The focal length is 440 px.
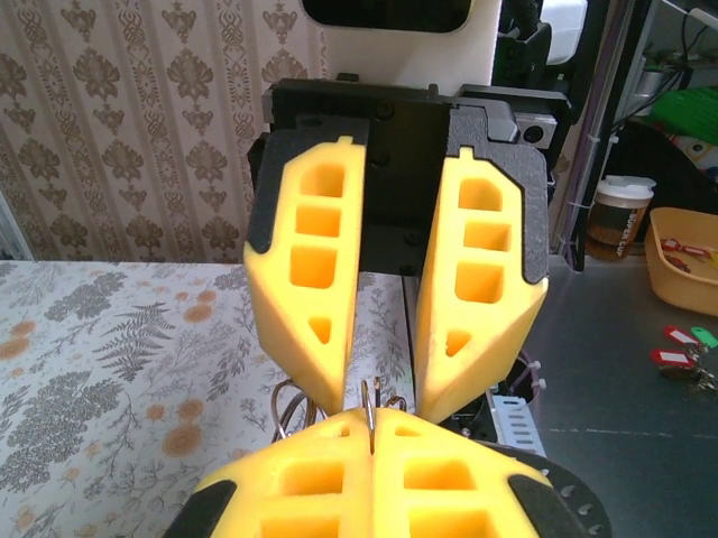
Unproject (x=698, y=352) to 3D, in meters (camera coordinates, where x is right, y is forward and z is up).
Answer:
(0.443, 0.571, -0.109)

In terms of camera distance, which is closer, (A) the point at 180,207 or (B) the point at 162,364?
(B) the point at 162,364

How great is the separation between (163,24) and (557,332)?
70.6 cm

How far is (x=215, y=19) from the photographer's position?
60.3 cm

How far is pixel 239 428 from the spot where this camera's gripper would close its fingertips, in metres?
0.43

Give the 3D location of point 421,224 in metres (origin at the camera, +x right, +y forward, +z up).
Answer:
(0.020, 0.153, 0.016)

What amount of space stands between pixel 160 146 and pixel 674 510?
2.672 feet

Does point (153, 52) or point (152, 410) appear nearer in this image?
point (152, 410)

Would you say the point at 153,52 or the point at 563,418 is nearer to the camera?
the point at 563,418

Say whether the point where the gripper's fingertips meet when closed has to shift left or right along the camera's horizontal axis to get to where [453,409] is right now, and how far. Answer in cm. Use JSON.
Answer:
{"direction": "right", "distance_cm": 1.9}

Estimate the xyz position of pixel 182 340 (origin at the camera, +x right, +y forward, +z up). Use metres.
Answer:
(-0.247, 0.596, -0.097)

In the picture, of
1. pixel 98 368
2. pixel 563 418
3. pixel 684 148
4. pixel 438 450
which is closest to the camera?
pixel 438 450

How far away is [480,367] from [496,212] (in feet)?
0.12

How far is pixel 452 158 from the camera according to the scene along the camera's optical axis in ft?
0.38

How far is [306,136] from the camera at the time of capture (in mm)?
119

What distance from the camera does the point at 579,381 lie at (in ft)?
1.77

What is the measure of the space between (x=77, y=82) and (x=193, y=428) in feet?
1.80

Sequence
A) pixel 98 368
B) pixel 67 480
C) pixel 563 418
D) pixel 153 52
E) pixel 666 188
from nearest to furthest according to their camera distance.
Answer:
pixel 67 480, pixel 563 418, pixel 98 368, pixel 153 52, pixel 666 188

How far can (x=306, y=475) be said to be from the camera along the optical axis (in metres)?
0.07

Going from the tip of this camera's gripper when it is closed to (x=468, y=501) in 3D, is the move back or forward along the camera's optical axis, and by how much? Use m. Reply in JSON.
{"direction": "back", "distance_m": 0.034}

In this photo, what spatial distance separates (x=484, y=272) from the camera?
10.1cm

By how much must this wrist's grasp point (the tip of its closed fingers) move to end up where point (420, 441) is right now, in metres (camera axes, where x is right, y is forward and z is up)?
(0.008, -0.019, 0.005)

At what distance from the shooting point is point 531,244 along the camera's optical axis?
0.10m

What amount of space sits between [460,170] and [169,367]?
21.34 inches

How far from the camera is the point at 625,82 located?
0.62 meters

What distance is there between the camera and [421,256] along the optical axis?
0.523 feet

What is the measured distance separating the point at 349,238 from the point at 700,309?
731 millimetres
